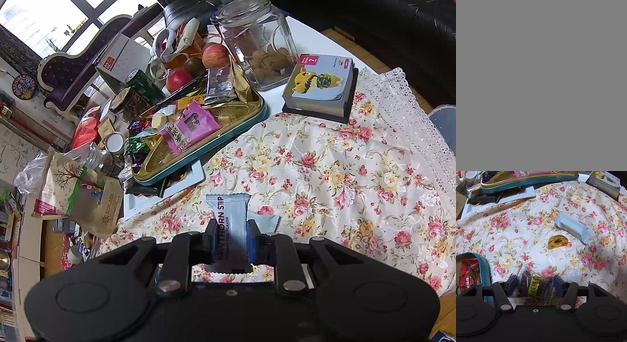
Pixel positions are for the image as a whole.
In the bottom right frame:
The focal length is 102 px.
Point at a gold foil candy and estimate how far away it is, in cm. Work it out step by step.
Pixel: (557, 243)
Endpoints: (547, 243), (567, 238)
Size in the image = sqrt((567 - 547)^2 + (243 - 238)^2) = 21 px
Real size: about 3.7 cm
Distance = focal length * real size / size in the image = 102 * 3.7 / 21 = 18.0 cm
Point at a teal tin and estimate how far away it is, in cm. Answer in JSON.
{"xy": [484, 265], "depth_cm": 17.4}
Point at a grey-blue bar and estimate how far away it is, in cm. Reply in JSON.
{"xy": [573, 228], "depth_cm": 17.9}
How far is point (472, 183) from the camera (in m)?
0.279
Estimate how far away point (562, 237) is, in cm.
17.7
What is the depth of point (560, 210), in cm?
21.5
